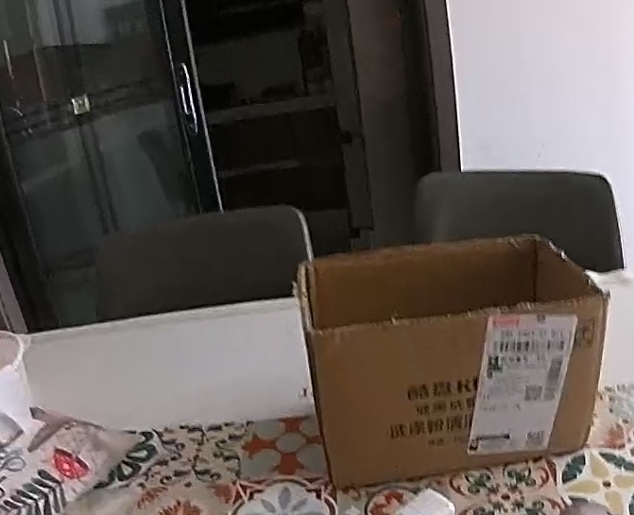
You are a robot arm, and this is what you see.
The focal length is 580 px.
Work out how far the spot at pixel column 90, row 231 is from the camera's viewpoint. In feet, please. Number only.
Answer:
6.0
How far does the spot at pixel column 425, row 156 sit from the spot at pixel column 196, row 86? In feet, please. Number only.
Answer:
2.4
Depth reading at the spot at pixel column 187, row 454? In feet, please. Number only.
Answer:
1.8
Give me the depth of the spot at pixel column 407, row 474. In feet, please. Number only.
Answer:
1.5
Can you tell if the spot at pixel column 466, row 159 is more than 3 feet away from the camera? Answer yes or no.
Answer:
yes
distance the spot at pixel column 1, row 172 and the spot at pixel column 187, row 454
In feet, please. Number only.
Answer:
5.2
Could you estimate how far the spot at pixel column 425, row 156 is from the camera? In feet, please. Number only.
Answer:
5.9
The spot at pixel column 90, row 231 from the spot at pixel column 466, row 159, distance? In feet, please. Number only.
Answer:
3.9
